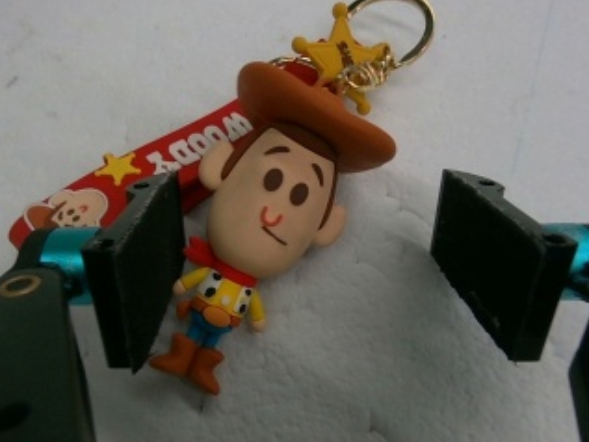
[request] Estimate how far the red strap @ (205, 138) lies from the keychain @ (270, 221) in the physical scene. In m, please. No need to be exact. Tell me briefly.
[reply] Best guess: 0.04 meters.
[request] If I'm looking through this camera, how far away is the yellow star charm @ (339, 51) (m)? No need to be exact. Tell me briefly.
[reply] About 0.11 meters.
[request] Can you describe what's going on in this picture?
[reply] A cartoon cowboy keychain lies on a pale, slightly textured surface, with a red strap, a yellow star and a gold-colored ring attached. Two black gripper pads with teal parts behind them sit open on the left and right sides of the view.
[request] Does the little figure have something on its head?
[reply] Yes, a brown hat.
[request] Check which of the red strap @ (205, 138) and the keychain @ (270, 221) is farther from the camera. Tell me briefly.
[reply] The red strap is further.
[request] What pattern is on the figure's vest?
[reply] The vest is white with black spots, like a cow print.
